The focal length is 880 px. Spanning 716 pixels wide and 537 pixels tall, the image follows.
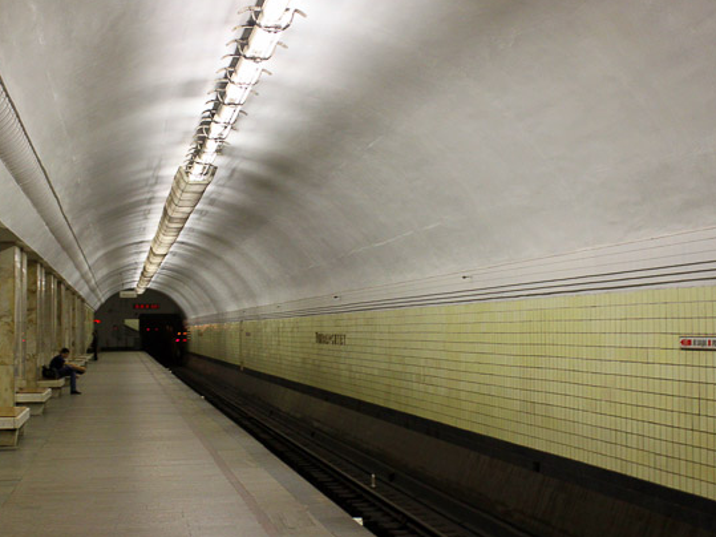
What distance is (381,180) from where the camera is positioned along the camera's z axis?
9.95m

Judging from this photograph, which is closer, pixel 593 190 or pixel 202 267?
pixel 593 190

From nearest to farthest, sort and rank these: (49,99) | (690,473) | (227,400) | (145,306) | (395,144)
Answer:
(690,473) → (49,99) → (395,144) → (227,400) → (145,306)

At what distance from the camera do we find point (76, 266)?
71.3 ft

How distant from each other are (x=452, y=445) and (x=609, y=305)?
12.2ft

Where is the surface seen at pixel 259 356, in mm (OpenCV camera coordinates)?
(-2666, 2396, 23791)

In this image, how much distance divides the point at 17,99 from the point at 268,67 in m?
2.30

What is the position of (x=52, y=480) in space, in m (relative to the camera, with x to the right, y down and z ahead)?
(-2.89, 2.01, 8.19)

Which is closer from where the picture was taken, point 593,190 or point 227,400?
point 593,190

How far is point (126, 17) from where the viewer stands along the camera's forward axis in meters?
6.41

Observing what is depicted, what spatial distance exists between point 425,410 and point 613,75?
20.4 ft

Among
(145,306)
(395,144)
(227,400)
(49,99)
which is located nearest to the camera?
(49,99)

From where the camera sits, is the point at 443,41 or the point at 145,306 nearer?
the point at 443,41

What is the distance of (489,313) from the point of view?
9281 millimetres

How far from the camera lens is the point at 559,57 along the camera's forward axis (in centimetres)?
603

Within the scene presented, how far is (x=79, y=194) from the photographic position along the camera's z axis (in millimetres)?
12899

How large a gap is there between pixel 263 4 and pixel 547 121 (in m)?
2.30

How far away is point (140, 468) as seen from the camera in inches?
352

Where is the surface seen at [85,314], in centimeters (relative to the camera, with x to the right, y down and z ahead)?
(-1179, 198, 3762)

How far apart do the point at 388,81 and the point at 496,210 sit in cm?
165

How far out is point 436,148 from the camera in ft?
27.5

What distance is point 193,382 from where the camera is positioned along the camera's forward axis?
109ft

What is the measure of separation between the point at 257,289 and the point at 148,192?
773cm
